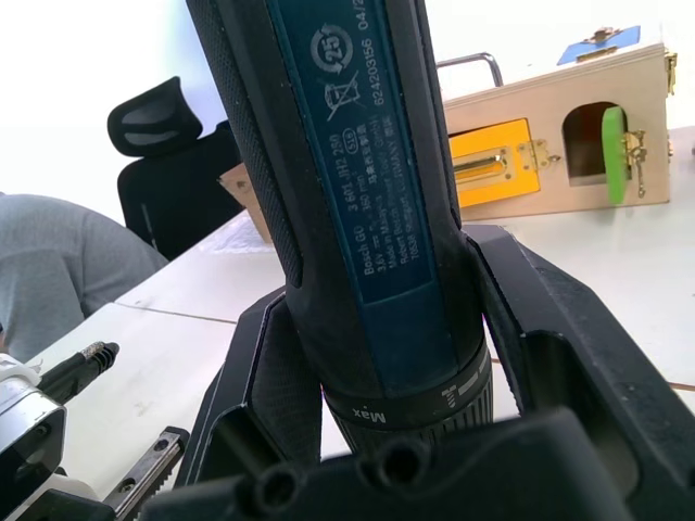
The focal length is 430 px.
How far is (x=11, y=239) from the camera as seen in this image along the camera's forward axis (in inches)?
31.08

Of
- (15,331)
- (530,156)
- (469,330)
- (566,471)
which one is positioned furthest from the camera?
(15,331)

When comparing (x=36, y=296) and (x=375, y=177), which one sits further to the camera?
(x=36, y=296)

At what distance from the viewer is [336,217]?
0.065 m

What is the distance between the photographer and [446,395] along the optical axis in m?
0.081

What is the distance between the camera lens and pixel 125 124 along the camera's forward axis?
1.009 meters

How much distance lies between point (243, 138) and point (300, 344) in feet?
0.139

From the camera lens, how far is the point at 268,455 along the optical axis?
67mm

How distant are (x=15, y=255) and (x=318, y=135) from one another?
37.72 inches

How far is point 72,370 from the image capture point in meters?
0.209

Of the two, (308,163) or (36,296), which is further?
(36,296)

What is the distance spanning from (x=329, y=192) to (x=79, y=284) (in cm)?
94.2

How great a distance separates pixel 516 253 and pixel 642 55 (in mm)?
316

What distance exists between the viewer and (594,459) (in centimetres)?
5.4

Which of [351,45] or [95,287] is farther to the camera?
[95,287]

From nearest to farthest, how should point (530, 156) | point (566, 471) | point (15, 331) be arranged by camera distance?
point (566, 471) < point (530, 156) < point (15, 331)

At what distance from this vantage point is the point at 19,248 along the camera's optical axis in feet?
2.600

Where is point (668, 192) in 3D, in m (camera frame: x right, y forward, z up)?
(0.267, 0.349, 0.055)

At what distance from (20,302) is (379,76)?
94.4cm

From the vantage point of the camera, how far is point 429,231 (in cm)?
7.0

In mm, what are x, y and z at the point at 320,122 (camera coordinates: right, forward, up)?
(-4, 62, 20)

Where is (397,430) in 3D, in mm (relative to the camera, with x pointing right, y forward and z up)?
(10, 82, -34)

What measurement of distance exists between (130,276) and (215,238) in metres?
0.321
